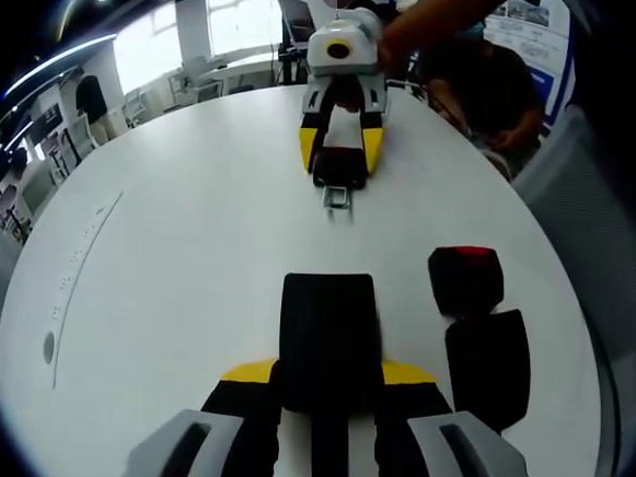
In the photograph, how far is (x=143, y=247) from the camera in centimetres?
18.0

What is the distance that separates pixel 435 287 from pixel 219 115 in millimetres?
487

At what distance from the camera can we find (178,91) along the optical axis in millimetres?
3120

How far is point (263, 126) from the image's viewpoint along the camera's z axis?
0.332 metres

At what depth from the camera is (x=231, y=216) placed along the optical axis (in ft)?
0.652

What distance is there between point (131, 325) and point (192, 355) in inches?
2.63

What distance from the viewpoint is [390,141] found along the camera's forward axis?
0.941 ft

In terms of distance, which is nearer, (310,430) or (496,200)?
(310,430)

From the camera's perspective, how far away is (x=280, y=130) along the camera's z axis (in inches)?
12.39

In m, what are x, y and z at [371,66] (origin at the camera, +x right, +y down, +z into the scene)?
(0.057, -0.191, 0.198)

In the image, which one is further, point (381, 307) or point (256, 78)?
point (256, 78)

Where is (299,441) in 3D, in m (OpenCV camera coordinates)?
(-0.011, 0.109, 0.089)

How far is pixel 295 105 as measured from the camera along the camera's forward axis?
1.306 feet

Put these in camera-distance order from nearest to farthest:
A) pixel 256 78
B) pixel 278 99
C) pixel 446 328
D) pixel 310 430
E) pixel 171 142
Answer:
pixel 310 430, pixel 446 328, pixel 171 142, pixel 278 99, pixel 256 78

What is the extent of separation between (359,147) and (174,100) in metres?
4.746

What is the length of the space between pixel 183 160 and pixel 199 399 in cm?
30.5

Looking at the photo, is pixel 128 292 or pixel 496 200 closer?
pixel 128 292

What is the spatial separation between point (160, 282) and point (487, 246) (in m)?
0.283

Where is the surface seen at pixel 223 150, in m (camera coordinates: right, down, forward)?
(-0.130, -0.123, 0.286)

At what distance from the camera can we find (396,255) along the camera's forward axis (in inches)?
6.55

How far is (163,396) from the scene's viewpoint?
0.099m

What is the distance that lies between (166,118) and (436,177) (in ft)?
2.189

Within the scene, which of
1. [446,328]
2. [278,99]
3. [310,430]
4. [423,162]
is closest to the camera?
[310,430]
